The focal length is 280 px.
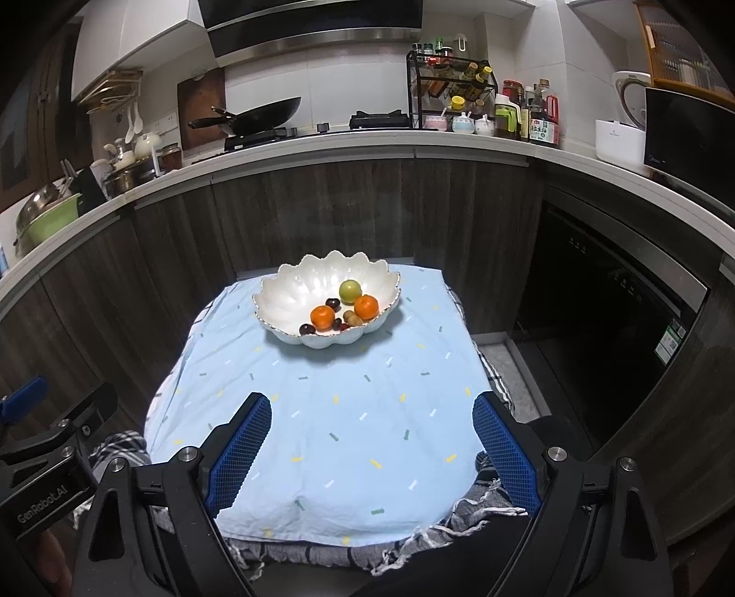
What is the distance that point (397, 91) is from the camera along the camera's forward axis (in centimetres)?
96.3

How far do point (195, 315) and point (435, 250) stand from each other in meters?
0.913

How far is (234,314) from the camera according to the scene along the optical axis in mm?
577

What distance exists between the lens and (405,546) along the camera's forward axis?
0.200 metres

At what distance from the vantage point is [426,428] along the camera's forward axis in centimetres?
34.8

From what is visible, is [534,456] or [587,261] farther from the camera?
[587,261]

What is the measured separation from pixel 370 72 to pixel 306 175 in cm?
74.2

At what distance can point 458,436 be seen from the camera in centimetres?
33.3

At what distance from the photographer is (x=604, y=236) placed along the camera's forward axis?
468mm

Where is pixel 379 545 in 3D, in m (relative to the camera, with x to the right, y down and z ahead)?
(0.008, 0.236, 0.221)

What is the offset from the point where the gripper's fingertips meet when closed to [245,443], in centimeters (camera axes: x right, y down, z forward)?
(-4.5, 0.8, -4.5)

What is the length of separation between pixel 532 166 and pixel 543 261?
29.6cm

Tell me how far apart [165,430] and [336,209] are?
681 millimetres

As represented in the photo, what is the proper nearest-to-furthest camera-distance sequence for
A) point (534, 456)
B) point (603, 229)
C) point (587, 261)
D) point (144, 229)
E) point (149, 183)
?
point (534, 456), point (603, 229), point (587, 261), point (149, 183), point (144, 229)

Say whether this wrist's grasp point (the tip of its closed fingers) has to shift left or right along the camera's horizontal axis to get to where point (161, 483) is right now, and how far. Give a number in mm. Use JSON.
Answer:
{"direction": "left", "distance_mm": 60}

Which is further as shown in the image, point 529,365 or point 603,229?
point 529,365

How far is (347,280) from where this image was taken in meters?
0.572

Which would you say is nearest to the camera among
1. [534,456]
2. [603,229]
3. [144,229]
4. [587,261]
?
[534,456]

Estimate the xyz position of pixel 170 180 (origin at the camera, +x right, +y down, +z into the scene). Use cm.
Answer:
(-60.8, -41.1, 62.2)

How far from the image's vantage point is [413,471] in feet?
0.987

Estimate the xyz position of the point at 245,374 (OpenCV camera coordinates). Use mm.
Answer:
(-212, 99, 438)

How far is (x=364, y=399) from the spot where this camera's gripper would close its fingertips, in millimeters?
282

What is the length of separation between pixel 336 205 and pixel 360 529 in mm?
749

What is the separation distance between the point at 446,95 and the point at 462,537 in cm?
136.6

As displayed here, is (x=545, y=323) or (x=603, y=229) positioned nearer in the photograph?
(x=603, y=229)

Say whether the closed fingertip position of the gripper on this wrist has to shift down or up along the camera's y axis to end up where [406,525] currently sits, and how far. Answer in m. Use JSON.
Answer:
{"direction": "down", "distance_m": 0.193}

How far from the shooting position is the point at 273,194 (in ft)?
2.355
